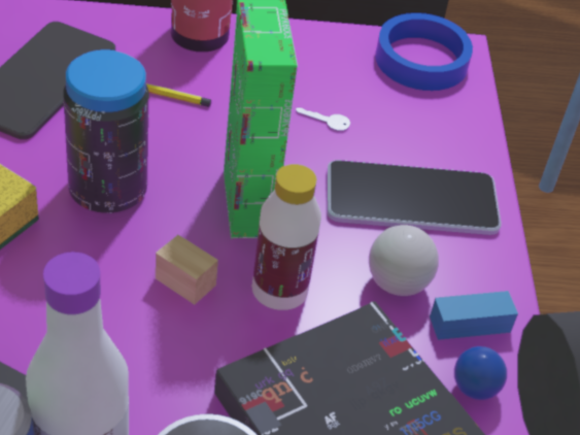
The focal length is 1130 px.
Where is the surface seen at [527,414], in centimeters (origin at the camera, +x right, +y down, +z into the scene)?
(11.1, 9.2, 52.6)

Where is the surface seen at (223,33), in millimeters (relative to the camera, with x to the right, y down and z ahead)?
(-66, -182, 1115)

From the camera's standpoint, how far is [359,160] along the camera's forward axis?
103.2 cm

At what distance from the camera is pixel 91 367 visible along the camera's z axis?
636mm

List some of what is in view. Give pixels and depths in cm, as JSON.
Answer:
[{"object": "pencil", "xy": [179, 96], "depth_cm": 105.9}, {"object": "phone", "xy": [31, 81], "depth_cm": 104.8}, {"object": "ball", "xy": [403, 260], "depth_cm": 88.3}, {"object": "key", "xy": [332, 122], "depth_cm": 106.0}]

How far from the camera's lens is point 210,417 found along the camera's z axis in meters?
0.714

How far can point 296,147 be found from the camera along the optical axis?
103.5 centimetres

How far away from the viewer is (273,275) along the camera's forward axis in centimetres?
87.2

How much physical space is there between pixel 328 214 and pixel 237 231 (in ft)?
0.279

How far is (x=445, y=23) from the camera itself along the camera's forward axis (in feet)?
3.785

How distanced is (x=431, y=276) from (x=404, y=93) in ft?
0.883

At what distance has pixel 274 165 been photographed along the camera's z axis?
0.891 meters

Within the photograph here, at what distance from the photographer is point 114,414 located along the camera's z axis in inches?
26.21
